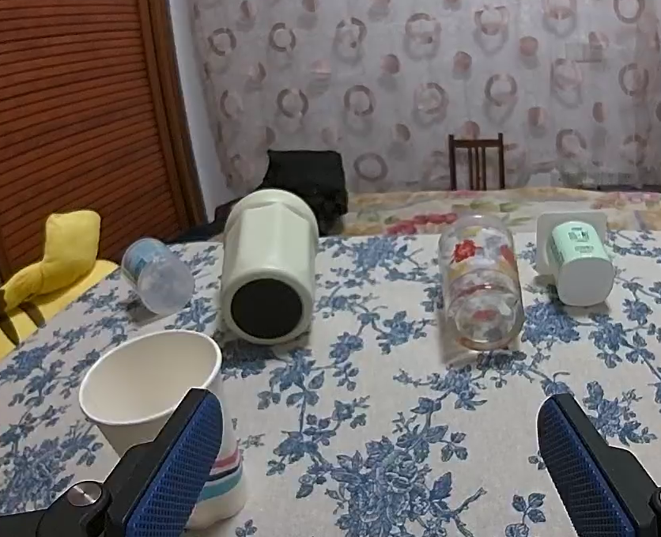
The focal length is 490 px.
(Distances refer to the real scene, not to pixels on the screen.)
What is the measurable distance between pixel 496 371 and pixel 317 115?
2056 millimetres

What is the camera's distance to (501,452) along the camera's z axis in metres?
0.231

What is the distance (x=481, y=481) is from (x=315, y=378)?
5.44 inches

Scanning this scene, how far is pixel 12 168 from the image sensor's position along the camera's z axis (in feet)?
2.792

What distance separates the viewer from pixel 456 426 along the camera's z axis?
25.7 cm

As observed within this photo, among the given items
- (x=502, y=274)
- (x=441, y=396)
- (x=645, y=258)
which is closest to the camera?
(x=441, y=396)

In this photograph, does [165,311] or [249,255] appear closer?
[249,255]

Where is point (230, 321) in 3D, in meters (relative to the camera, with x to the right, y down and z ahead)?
(-0.074, 0.039, 0.353)

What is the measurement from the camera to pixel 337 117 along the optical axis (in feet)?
7.134

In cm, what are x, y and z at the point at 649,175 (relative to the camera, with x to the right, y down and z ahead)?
(142.7, -42.2, 182.6)

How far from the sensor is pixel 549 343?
306 millimetres

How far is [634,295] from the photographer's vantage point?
0.340 meters

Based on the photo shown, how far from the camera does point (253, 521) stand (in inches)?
8.58

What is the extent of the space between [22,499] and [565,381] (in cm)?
35.0

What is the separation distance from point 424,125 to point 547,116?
0.557 m

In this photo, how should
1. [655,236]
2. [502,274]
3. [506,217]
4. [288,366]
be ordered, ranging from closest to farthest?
[502,274], [288,366], [655,236], [506,217]

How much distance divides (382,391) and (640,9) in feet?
7.050

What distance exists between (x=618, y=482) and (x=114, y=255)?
4.141 feet

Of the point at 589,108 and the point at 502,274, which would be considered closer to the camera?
the point at 502,274

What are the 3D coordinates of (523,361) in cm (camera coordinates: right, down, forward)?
(12.5, 6.2, 29.7)

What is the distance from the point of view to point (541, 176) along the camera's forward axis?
2.027 m

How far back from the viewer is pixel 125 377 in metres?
0.220
